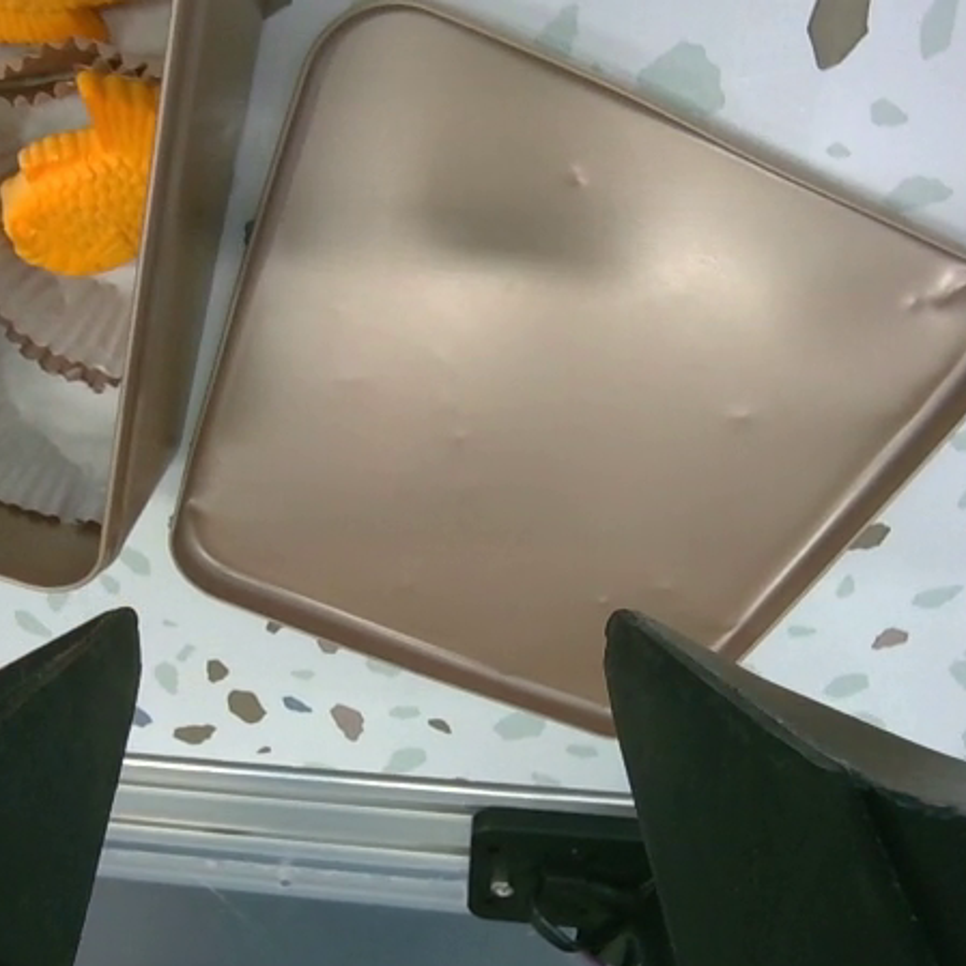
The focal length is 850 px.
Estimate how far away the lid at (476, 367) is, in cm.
24.7
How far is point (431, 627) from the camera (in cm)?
29.8
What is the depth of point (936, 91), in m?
0.19
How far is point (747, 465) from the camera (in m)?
0.24
